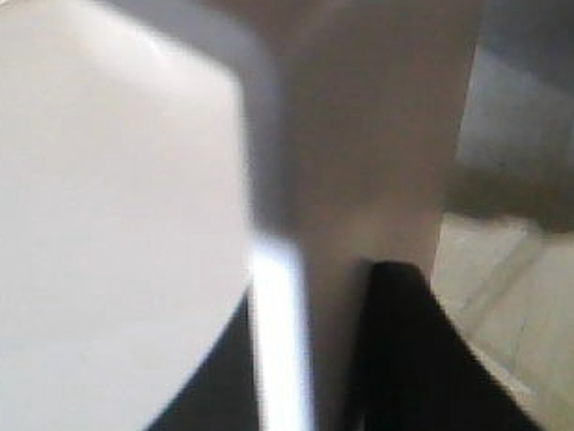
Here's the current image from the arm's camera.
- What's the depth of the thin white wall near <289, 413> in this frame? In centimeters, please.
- around 8.5cm
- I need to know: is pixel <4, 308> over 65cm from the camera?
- no
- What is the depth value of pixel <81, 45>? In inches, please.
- around 21.0in
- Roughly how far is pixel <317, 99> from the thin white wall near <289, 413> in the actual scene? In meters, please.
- around 0.029m
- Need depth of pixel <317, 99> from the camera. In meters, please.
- around 0.089m
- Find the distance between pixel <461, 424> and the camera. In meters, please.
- around 0.082m
